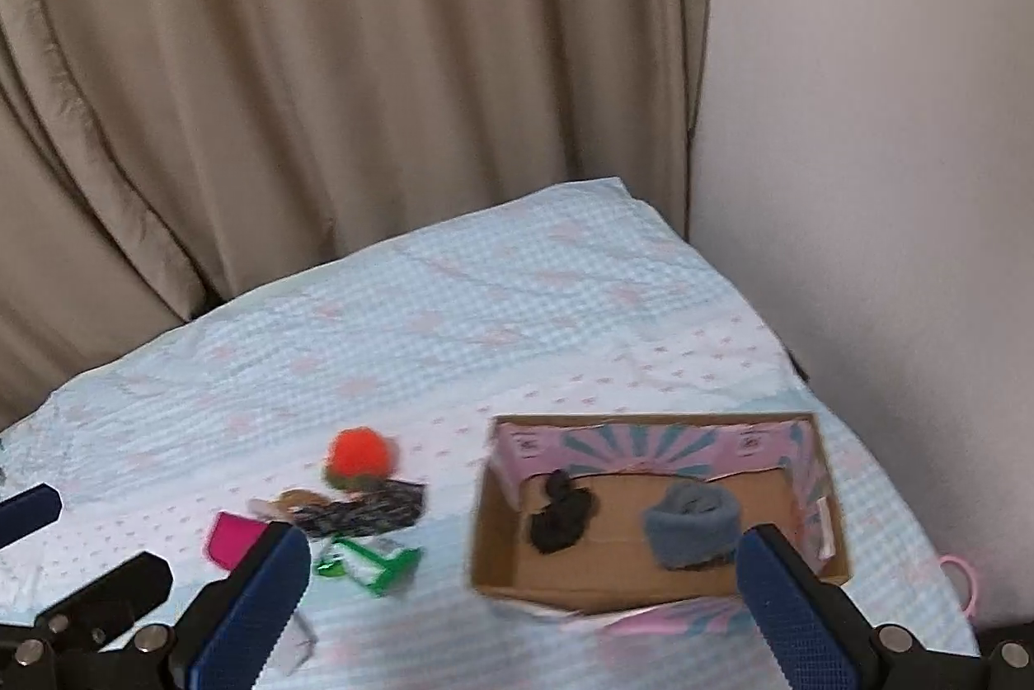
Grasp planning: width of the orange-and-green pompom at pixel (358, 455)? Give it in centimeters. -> 7.9 cm
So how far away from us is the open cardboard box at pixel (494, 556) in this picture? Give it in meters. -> 0.424 m
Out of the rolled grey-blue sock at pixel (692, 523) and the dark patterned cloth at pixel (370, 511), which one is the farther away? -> the dark patterned cloth
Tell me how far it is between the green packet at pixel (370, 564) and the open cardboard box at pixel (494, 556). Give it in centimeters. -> 12.4 cm
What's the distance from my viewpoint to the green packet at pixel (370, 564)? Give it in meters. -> 0.448 m
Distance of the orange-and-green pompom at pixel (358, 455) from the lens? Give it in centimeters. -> 51.3 cm
